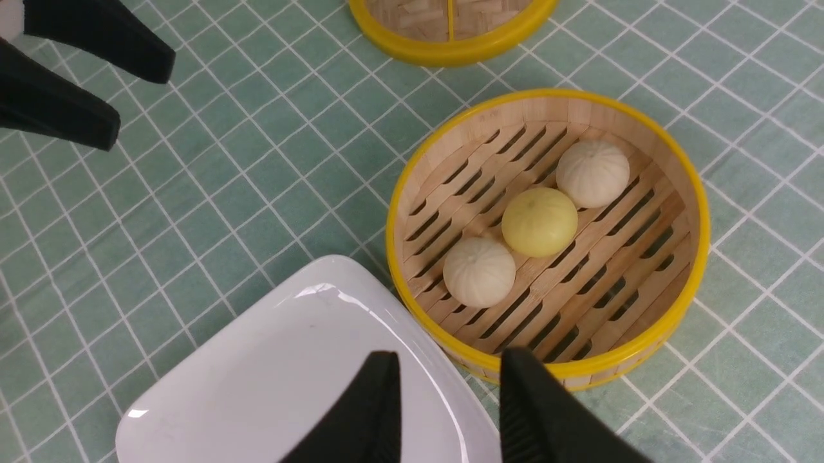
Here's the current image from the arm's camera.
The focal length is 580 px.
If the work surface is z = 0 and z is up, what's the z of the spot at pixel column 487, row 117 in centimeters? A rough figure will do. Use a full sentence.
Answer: Relative to the work surface, the height of the spot at pixel column 487, row 117 is 5cm.
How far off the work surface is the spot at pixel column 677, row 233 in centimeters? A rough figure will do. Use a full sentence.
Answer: Relative to the work surface, the height of the spot at pixel column 677, row 233 is 3cm.
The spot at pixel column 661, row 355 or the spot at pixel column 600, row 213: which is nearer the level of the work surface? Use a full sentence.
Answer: Of the spot at pixel column 661, row 355 and the spot at pixel column 600, row 213, the spot at pixel column 661, row 355 is lower.
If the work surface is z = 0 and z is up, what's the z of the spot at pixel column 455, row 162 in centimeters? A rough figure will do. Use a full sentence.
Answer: Measured up from the work surface, the spot at pixel column 455, row 162 is at 3cm.
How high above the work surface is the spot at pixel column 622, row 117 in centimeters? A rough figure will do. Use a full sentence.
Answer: The spot at pixel column 622, row 117 is 5cm above the work surface.
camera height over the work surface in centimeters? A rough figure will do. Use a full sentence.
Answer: The lens's height over the work surface is 44cm.
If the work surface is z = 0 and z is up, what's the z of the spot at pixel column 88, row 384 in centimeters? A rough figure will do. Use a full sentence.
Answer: Measured up from the work surface, the spot at pixel column 88, row 384 is at 0cm.
